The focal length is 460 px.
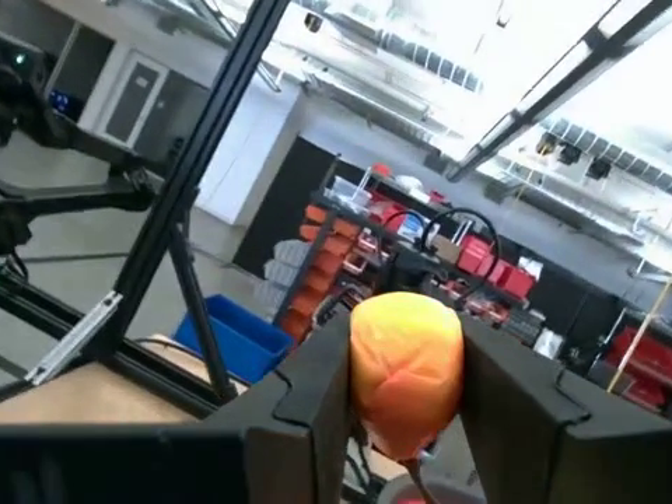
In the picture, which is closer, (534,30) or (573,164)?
(534,30)

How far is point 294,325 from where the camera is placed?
2.71 m

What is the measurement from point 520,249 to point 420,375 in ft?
16.71

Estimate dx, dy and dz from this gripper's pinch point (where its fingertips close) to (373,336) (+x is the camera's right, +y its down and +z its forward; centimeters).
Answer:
(-0.8, -0.2, -1.9)

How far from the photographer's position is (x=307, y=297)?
2706 mm

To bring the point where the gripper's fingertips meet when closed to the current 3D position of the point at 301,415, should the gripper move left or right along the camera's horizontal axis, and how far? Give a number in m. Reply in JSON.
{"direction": "left", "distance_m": 0.020}

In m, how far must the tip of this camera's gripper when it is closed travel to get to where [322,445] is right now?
0.05

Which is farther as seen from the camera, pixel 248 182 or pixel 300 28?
pixel 248 182

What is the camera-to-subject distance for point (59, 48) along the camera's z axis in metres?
4.98

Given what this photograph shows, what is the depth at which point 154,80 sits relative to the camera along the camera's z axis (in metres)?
5.03

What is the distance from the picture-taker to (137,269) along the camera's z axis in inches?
25.92

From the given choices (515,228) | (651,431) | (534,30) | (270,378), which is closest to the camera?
(651,431)

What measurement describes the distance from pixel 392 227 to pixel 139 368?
177.0 cm

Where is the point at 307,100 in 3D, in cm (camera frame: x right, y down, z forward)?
(-31.9, -170.8, 509.8)

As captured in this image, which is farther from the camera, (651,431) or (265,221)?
(265,221)

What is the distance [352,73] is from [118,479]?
471.7 centimetres

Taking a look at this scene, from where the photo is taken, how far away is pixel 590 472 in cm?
5.0

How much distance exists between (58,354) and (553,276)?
485.5 cm

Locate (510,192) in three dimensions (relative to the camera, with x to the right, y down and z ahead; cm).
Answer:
(189.6, -64.7, 482.9)

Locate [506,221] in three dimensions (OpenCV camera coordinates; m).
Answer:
(1.846, -0.326, 4.820)

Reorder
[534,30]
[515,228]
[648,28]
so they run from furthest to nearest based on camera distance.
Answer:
[515,228] > [534,30] > [648,28]

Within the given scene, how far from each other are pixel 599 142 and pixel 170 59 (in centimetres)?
435.4

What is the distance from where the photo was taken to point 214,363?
655mm

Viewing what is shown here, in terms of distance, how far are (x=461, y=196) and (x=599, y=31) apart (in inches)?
123.61

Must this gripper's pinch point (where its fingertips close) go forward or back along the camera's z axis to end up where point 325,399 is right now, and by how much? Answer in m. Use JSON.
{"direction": "back", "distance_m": 0.043}

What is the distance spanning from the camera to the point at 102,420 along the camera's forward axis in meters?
0.56

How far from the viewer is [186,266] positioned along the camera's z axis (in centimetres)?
65.4
